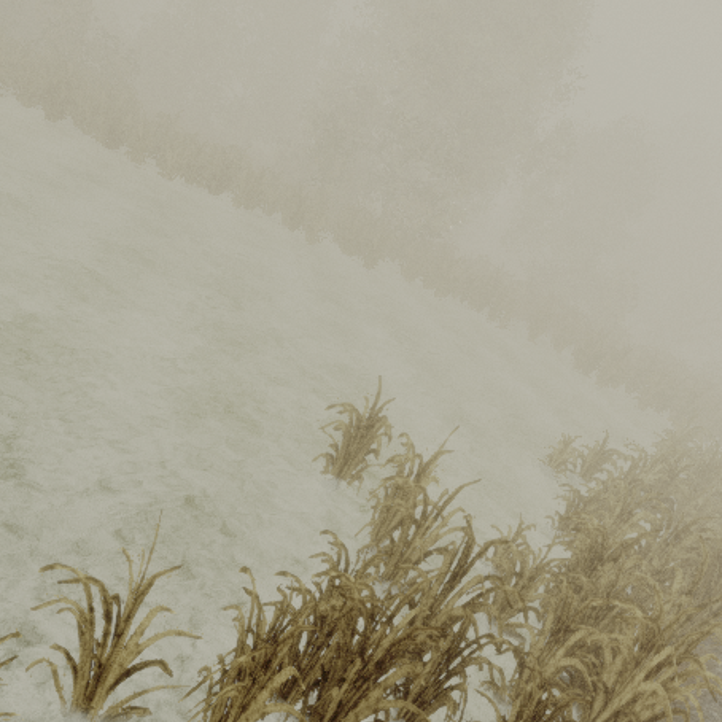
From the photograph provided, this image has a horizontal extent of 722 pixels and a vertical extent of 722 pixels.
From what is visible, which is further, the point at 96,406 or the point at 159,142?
the point at 159,142

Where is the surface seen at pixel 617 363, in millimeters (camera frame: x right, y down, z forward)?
(9707, 78, 18998)

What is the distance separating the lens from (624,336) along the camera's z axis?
26.9 m

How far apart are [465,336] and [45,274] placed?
1290 cm

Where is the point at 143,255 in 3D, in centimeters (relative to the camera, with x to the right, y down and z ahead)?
(-479, -235, 1135)

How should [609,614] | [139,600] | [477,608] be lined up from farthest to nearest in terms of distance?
1. [609,614]
2. [477,608]
3. [139,600]

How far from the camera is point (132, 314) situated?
345 inches

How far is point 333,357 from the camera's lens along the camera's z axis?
11029 millimetres

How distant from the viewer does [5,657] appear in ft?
11.7

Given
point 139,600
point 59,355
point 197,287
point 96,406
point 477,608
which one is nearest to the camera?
point 139,600

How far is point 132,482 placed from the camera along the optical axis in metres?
5.48

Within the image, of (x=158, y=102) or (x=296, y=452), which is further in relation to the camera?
(x=158, y=102)

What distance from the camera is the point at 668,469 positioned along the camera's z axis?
10.7 metres

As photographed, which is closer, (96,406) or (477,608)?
(477,608)

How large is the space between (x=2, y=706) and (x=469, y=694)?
3895 mm

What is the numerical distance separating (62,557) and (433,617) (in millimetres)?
3188

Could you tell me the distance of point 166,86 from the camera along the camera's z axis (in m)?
31.3

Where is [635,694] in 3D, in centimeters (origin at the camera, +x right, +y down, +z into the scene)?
(208, 252, 383)

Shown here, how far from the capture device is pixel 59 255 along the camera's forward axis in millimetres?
9554

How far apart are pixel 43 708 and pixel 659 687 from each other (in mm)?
4237

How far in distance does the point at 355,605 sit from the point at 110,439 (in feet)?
12.9

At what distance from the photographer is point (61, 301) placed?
812cm
